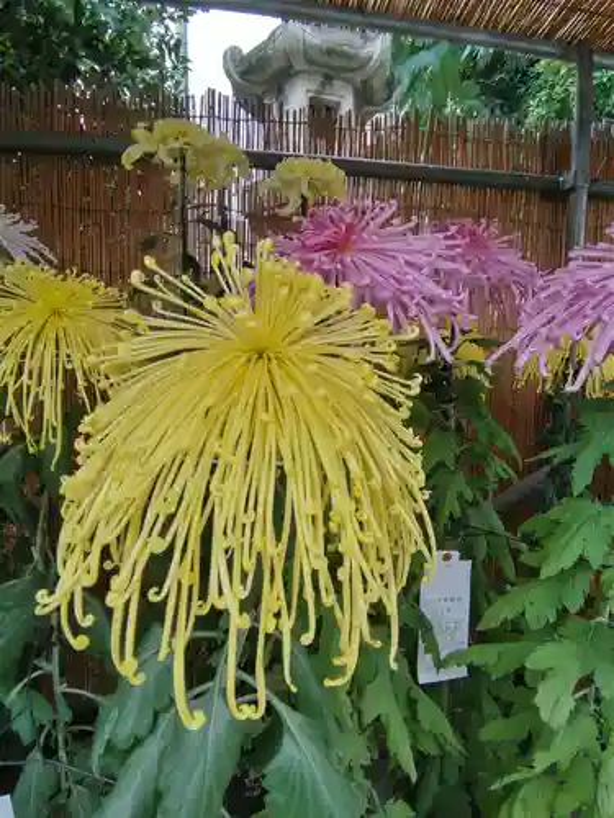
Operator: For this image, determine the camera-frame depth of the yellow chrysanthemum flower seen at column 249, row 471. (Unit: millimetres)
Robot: 557 mm
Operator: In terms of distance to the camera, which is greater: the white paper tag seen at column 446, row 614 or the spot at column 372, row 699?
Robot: the white paper tag seen at column 446, row 614
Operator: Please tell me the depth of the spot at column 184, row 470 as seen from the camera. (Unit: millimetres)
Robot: 558 mm
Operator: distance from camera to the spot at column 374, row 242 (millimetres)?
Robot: 724 mm
